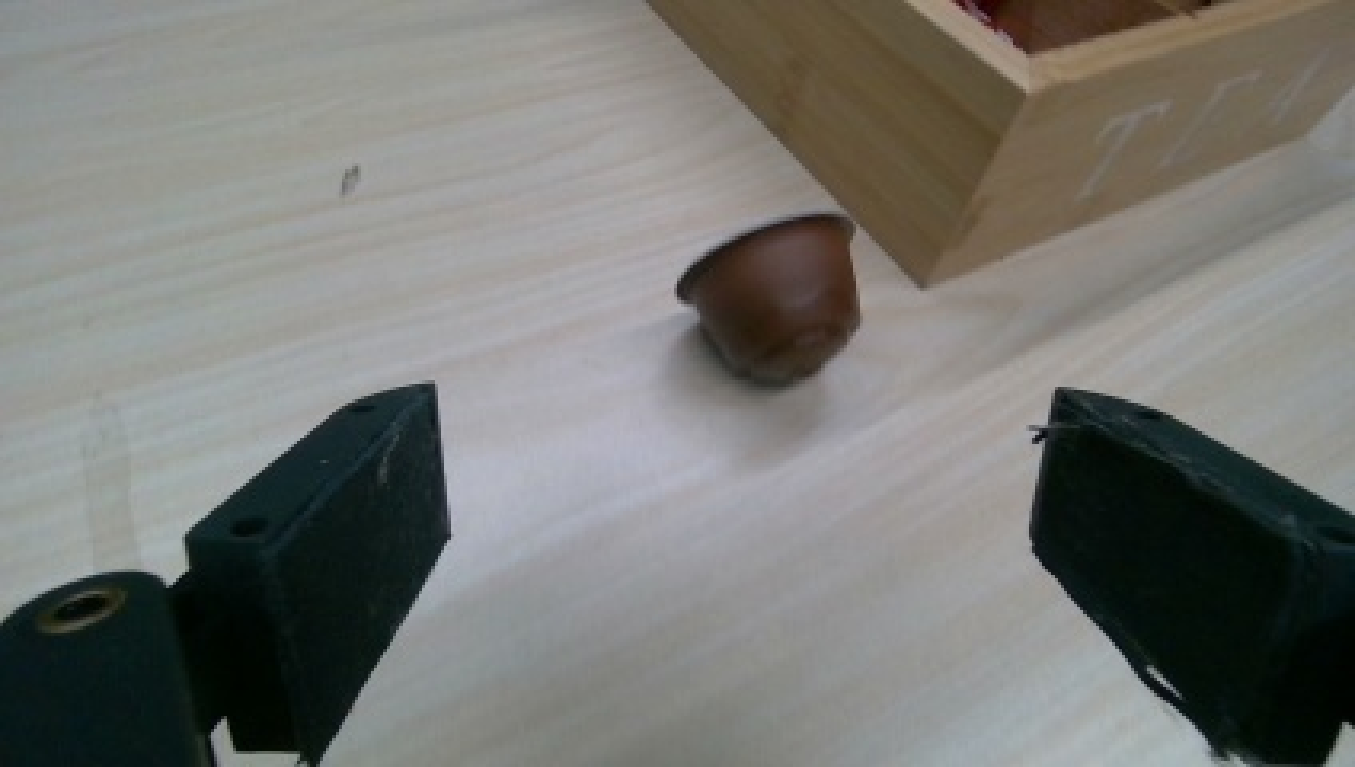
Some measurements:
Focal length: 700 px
The brown coffee capsule located at 768,289 measures 4.5 cm across.
